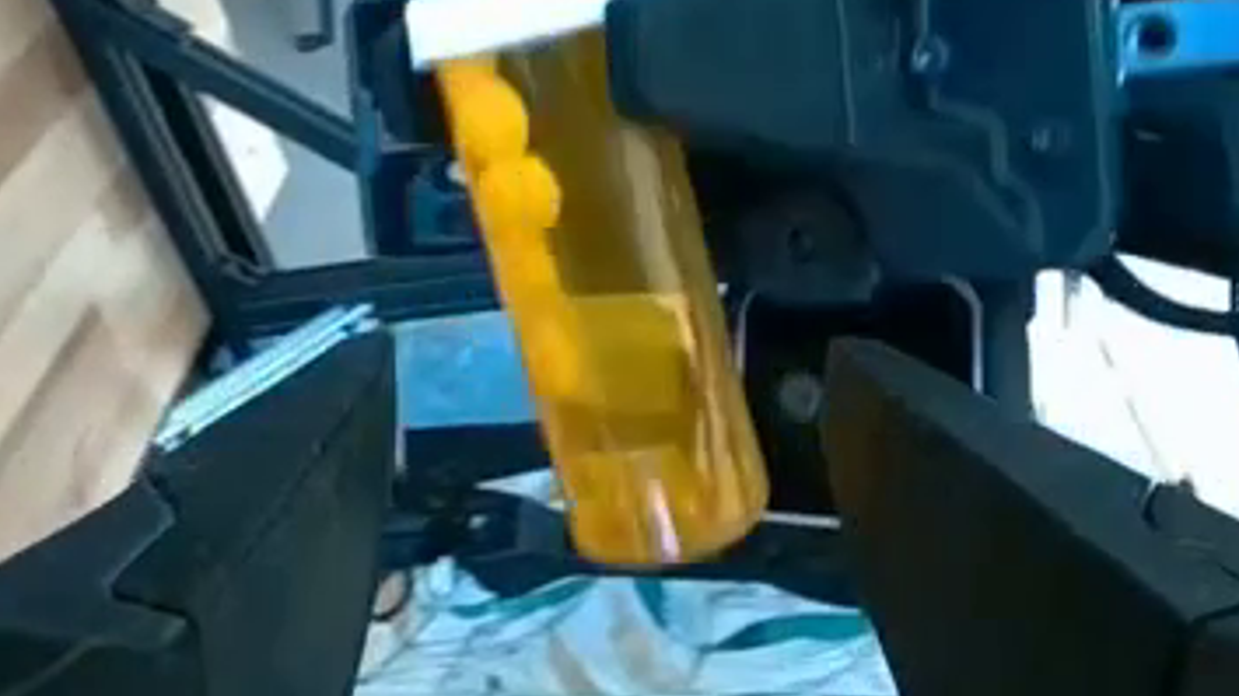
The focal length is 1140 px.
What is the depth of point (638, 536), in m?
0.150
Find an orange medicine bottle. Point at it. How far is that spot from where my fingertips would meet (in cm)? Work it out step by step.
Where the fingertips would meet: at (633, 392), depth ~ 11.0 cm
Orange medicine bottle: at (579, 187), depth ~ 14.8 cm
Forward = object depth - fingertip depth = 14.8 - 11.0 = 3.8 cm
Right of the fingertips ~ -0.3 cm
Down from the fingertips ~ -2.0 cm
Distance = sqrt(forward**2 + right**2 + down**2) = sqrt(3.8**2 + (-0.3)**2 + (-2.0)**2) = 4.3 cm
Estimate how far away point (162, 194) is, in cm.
70.0
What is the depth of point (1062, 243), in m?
0.156
